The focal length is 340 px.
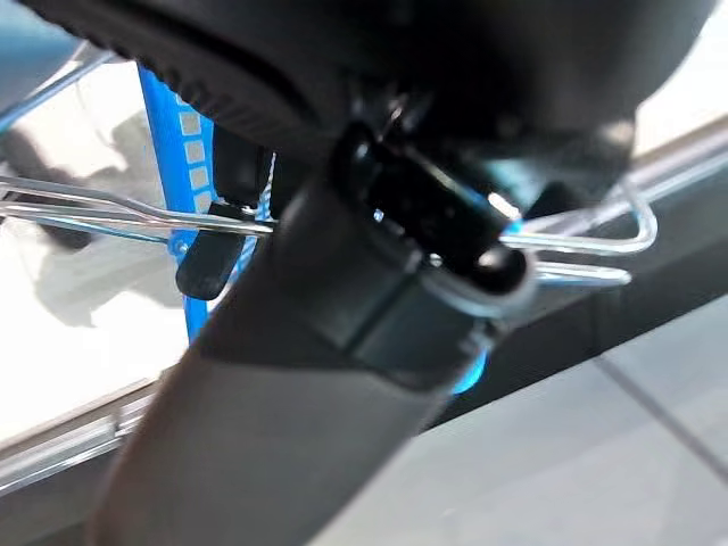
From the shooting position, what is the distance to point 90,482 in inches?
20.49

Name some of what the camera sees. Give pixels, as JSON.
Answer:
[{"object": "wire handle", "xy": [115, 211]}]

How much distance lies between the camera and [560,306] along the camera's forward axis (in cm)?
55.5

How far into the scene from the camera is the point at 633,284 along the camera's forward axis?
1.865 ft

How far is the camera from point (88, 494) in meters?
0.53

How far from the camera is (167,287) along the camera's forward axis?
536 mm

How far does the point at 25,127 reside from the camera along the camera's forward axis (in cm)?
41.3

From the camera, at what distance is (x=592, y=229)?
485 mm
